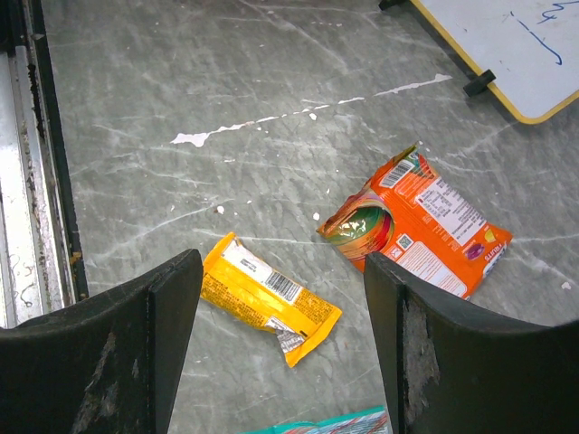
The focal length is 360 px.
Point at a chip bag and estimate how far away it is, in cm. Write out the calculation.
Pixel: (407, 214)
Edges: (363, 185), (475, 289)
Size in the image = sqrt((475 - 363)^2 + (289 - 185)^2) = 153 px
Physical size ≈ 14.0 cm
Depth = focal length * physical size / size in the image = 360 * 14.0 / 153 = 32.9 cm
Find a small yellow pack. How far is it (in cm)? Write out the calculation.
Pixel: (242, 285)
Edges: (205, 259), (320, 342)
Size in the image = sqrt((320 - 205)^2 + (342 - 259)^2) = 142 px
Physical size ≈ 12.6 cm
Depth = focal length * physical size / size in the image = 360 * 12.6 / 142 = 31.9 cm
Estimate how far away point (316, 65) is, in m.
0.405
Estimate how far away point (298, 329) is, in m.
0.308
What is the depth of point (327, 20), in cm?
42.3
